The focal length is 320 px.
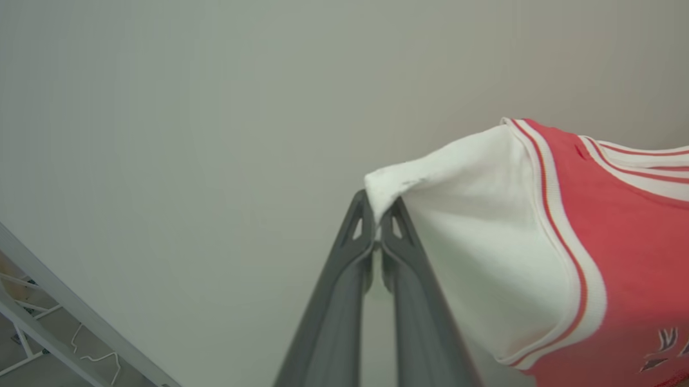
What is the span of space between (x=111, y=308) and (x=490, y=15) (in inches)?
17.84

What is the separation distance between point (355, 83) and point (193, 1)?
158 millimetres

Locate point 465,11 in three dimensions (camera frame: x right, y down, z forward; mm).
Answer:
(118, -178, 288)

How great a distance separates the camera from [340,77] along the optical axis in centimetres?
29.5

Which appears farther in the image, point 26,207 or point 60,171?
point 60,171

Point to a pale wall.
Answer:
[210,85]

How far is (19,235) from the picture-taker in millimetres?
247

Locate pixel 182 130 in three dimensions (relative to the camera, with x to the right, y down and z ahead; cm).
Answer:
(-15.1, -6.0, 29.9)

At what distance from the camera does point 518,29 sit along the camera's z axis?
29.6 cm

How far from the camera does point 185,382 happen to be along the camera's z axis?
0.370 metres

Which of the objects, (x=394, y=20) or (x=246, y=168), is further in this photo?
(x=246, y=168)

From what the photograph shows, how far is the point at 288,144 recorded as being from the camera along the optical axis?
32.0 cm

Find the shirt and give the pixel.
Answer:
[647,240]

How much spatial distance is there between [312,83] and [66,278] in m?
0.271

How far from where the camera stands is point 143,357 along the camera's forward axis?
332 mm

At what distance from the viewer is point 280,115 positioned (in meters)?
0.306

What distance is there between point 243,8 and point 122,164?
0.181 m

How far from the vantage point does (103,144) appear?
0.287 metres
